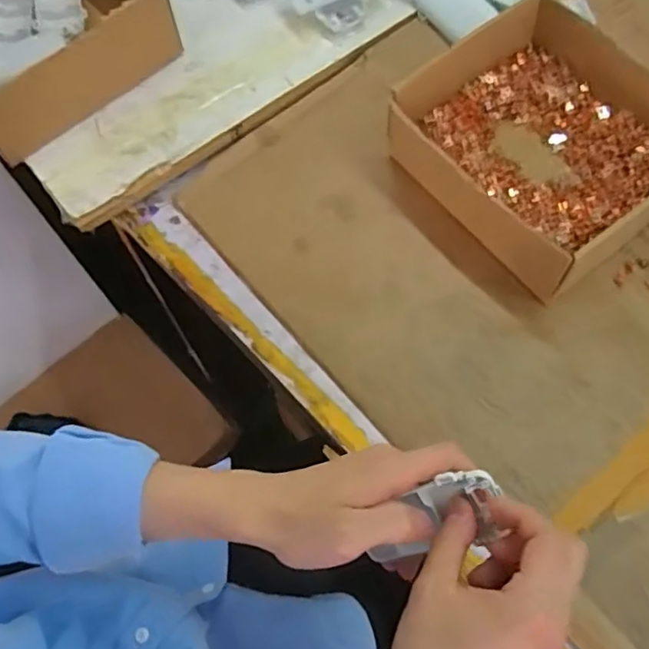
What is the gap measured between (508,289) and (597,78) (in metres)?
0.201

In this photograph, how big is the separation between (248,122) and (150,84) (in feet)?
0.347

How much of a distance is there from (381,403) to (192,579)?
8.36 inches

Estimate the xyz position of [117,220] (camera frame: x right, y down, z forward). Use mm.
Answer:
(-193, -93, 594)

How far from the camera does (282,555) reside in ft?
1.110

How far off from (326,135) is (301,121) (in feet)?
0.094

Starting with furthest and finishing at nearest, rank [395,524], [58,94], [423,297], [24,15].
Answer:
[24,15], [58,94], [423,297], [395,524]

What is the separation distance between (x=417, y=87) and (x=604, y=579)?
413 millimetres

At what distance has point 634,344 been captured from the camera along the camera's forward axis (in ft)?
1.602

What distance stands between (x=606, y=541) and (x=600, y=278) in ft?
0.722

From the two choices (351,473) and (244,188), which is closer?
(351,473)

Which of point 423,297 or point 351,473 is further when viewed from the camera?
point 423,297

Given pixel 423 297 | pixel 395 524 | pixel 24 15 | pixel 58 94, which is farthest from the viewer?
pixel 24 15

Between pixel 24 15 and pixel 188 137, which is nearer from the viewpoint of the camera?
pixel 188 137

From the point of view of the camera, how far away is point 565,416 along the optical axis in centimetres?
46.7

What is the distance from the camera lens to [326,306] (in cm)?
52.3

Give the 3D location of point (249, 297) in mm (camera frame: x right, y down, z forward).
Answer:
(-67, -21, 559)

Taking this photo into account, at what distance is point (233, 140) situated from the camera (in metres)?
0.607

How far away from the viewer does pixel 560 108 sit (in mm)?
582

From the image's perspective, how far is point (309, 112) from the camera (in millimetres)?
623

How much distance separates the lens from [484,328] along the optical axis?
499mm

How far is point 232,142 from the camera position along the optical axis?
0.607 metres

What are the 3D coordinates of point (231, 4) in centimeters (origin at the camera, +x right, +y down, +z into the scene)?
(-9.3, -31.6, 66.9)
